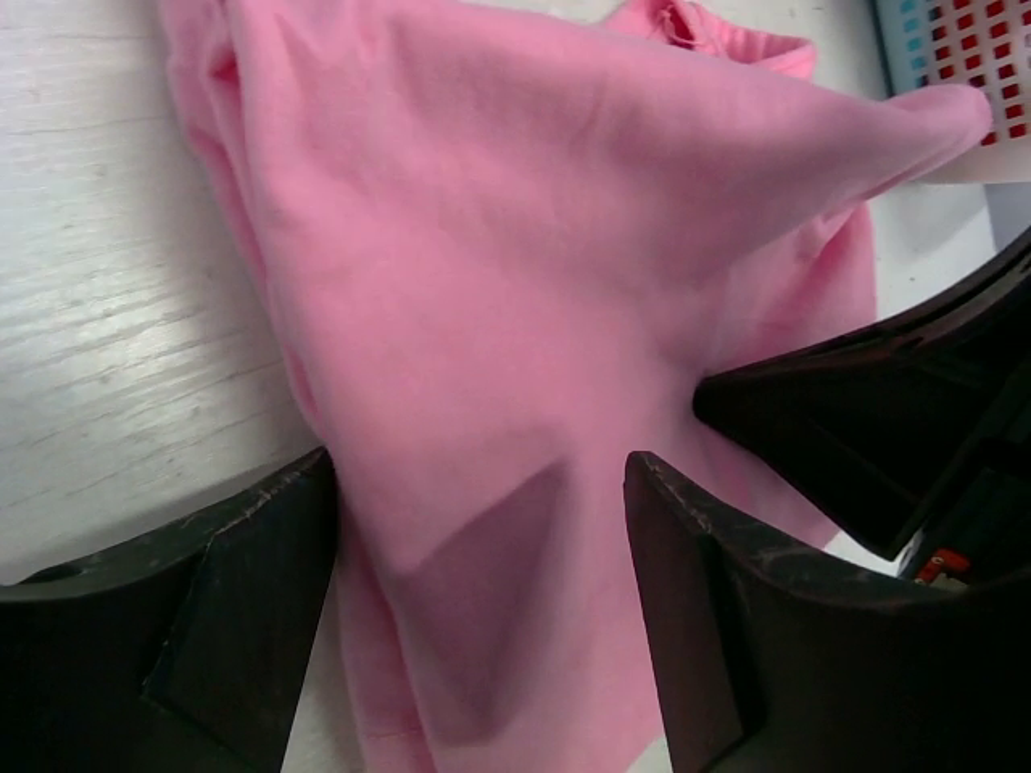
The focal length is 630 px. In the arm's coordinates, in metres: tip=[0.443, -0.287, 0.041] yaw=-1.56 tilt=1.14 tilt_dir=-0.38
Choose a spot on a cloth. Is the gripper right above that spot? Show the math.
Cloth: pixel (513, 224)
Spot straight below the gripper: (473, 463)
Gap right in the picture ≈ 0.008 m
Gap up in the picture ≈ 0.059 m
Picture right, in the arm's axes = (cos(yaw), sin(yaw)) = (cos(-1.56), sin(-1.56)) = (0.011, -1.000)
Picture up, in the arm's axes = (-sin(yaw), cos(yaw)) = (1.000, 0.011)
Move = gap right × picture right + gap up × picture up = 0.008 × (0.011, -1.000) + 0.059 × (1.000, 0.011) = (0.059, -0.007) m
New position = tip + move = (0.443, -0.287) + (0.059, -0.007) = (0.502, -0.294) m
Distance to move = √(0.059² + (-0.007)²) = 0.059 m
Lined up (within 0.02 m)? 0.059 ≥ 0.02, so no
